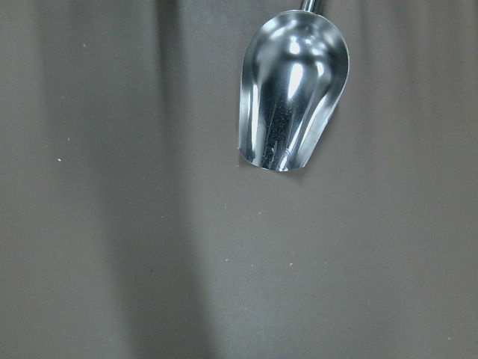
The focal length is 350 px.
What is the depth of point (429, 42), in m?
0.349
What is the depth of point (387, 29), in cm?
34.8
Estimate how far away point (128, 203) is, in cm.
35.5
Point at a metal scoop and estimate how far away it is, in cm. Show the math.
Position in the image: (296, 60)
Edges: (242, 80), (342, 89)
Size in pixels = sqrt((342 - 242)**2 + (89 - 80)**2) = 100 px
True size ~ 9.4 cm
Depth = focal length * true size / size in pixels = 350 * 9.4 / 100 = 32.9 cm
